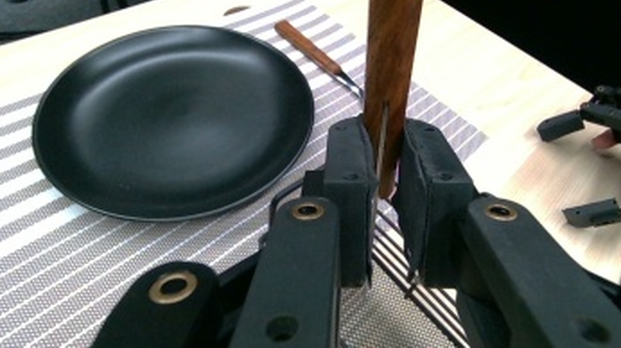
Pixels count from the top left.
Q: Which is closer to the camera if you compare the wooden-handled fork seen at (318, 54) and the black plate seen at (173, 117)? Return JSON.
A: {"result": "black plate"}
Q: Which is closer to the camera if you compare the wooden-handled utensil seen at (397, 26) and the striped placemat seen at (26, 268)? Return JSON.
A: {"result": "wooden-handled utensil"}
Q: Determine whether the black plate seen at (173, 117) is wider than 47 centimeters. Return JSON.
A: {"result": false}
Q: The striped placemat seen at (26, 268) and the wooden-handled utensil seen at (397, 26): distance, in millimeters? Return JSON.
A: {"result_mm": 293}
